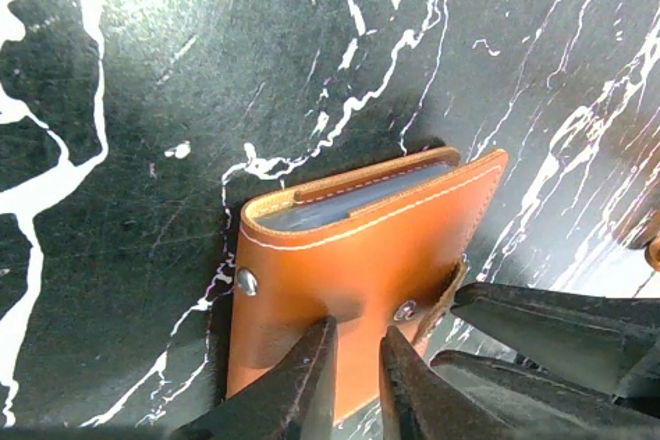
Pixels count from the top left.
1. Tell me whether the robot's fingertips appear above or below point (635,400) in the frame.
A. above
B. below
A
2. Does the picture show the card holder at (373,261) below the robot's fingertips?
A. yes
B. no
B
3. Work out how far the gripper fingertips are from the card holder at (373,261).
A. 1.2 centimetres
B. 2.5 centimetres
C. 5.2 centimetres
B
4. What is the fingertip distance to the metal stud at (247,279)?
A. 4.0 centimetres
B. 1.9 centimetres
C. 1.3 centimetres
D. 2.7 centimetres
A
